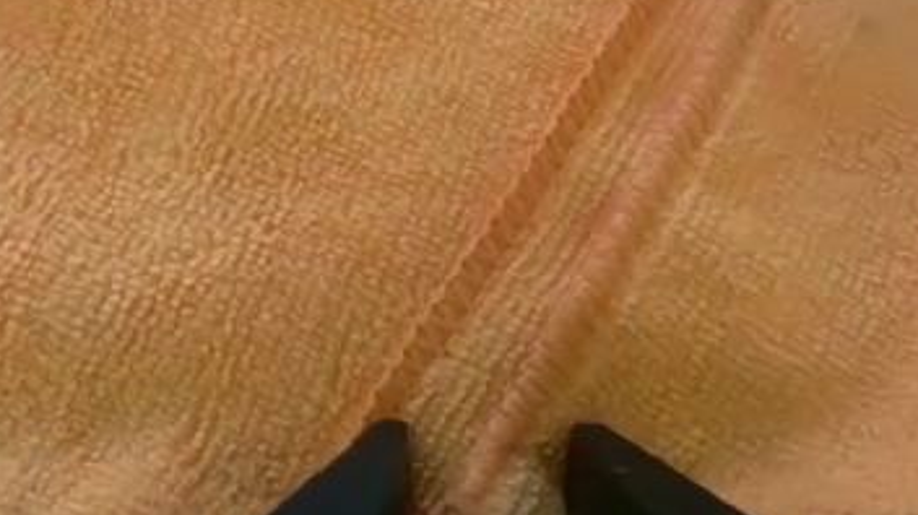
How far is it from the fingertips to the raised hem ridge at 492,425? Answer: 0.5cm
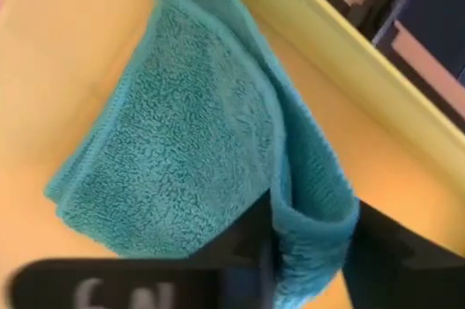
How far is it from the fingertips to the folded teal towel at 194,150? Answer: 7.0cm
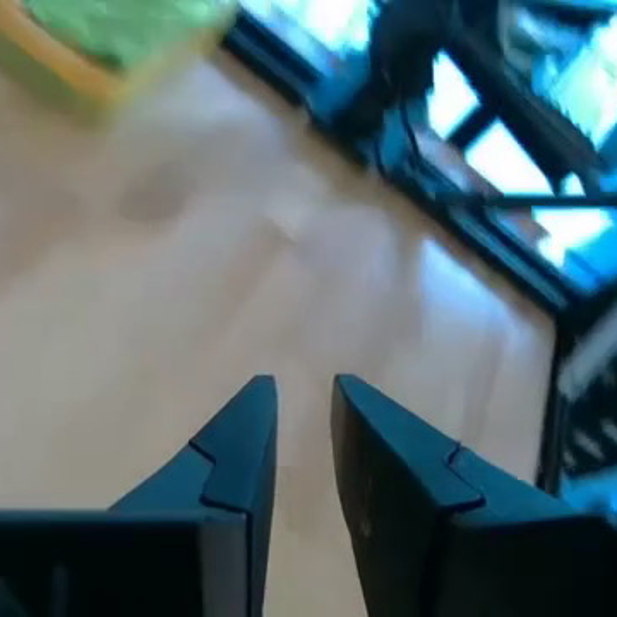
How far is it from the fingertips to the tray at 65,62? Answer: 44.6cm
